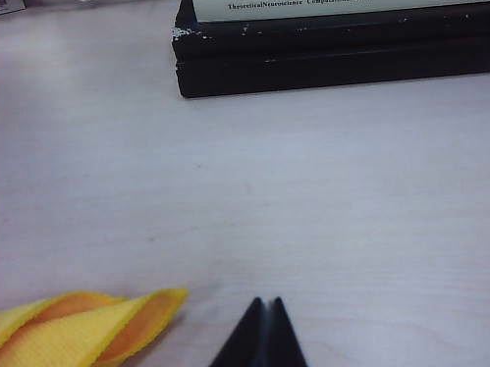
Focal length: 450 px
1. Answer farther or closer: relative to the camera, which way must the books move to reach the rag?
Closer.
2. Should the books go left or right, in this view, to end up in line with the gripper?
Left.
3. Which sideways direction, as seen in the image, moves the gripper toward the rag?
Left.
